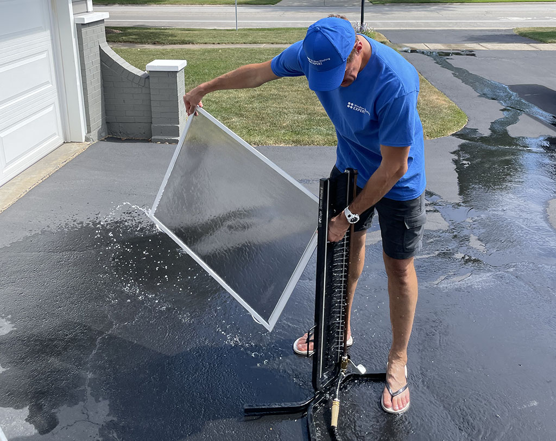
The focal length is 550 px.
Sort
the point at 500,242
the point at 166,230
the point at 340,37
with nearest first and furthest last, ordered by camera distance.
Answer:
the point at 340,37, the point at 166,230, the point at 500,242

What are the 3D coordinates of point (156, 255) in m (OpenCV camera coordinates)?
(-1.08, 0.31, 4.93)

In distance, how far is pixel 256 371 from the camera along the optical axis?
3.50m

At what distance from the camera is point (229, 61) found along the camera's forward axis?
14297 millimetres

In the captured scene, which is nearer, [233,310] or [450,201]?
[233,310]

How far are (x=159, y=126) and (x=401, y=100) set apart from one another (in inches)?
228

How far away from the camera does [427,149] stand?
778 cm

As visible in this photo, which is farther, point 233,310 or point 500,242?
point 500,242

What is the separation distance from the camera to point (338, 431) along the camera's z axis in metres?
3.04

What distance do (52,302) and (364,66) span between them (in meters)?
2.94

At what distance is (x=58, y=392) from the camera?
10.8 ft

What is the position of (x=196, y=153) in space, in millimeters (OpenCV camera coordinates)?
(-510, -423, 3484)

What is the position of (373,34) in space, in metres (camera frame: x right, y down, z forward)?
(3.22, -6.25, 18.66)

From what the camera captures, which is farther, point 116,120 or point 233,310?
point 116,120

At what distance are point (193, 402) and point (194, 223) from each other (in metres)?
1.08

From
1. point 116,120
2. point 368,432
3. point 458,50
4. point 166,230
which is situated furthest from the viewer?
point 458,50

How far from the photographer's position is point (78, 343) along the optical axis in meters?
3.73

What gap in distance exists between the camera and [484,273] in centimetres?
468

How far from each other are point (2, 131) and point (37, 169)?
72 centimetres

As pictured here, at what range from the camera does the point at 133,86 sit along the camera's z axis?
774cm

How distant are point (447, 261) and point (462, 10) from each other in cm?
2578

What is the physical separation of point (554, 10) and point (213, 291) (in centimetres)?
2842

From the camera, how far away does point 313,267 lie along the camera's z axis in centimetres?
482
